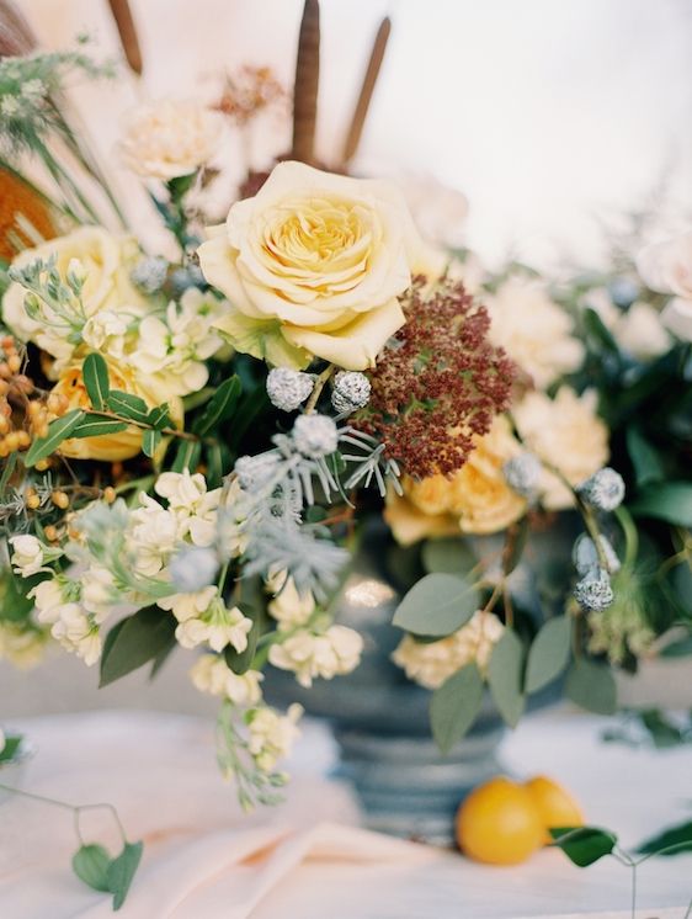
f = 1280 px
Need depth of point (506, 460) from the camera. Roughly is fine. 27 inches
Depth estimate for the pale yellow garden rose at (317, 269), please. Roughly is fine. 24 inches
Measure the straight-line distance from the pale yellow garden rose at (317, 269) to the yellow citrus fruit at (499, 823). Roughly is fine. 13 inches
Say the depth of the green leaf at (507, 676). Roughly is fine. 28 inches
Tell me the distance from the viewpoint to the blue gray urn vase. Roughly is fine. 30 inches
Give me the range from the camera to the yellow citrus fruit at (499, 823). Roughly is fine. 28 inches
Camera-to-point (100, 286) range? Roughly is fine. 26 inches
